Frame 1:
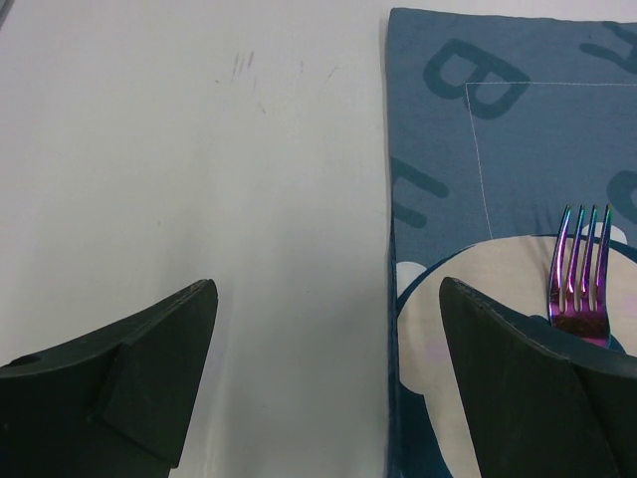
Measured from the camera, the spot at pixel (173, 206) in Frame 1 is 20 cm away.
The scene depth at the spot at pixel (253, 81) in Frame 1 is 23 cm.
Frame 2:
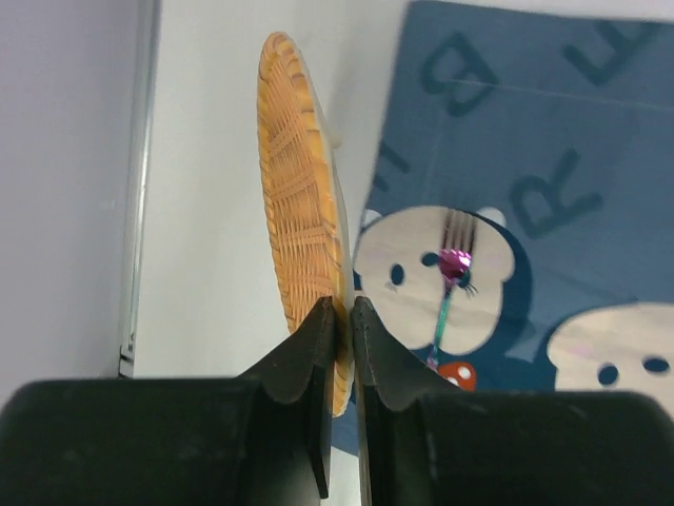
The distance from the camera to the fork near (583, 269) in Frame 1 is 18 cm.
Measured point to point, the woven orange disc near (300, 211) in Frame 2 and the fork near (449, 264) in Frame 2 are 20 cm apart.
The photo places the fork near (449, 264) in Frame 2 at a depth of 34 cm.
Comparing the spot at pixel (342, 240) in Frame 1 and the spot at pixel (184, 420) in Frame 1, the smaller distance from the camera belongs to the spot at pixel (184, 420) in Frame 1.
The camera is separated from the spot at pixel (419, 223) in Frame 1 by 20 cm.
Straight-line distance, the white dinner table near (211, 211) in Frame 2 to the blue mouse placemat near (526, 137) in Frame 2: 30 cm.
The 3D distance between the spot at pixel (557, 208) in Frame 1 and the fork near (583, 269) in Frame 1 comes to 3 cm.
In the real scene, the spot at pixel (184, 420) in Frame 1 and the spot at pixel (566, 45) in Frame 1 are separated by 29 cm, point to point.
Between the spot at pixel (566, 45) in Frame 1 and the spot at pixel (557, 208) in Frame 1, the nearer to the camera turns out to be the spot at pixel (557, 208) in Frame 1.
